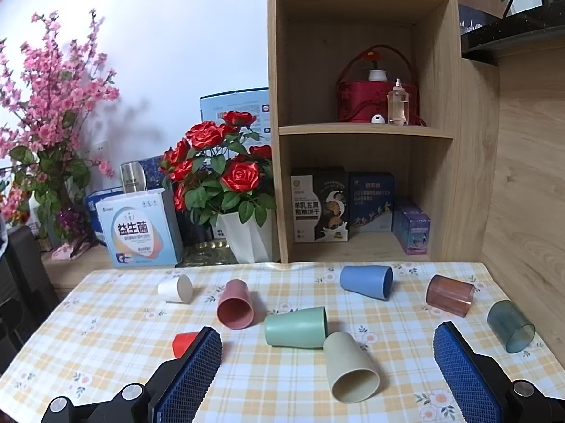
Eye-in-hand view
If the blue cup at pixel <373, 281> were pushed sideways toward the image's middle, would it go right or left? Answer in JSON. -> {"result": "left"}
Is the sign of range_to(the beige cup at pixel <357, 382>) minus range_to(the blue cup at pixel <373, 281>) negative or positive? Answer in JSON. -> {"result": "negative"}
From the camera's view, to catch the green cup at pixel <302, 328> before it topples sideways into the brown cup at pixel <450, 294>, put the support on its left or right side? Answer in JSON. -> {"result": "right"}
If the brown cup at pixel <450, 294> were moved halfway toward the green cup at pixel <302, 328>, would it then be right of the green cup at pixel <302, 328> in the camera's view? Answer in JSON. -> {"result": "yes"}
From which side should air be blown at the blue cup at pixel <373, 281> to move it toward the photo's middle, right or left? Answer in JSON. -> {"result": "right"}
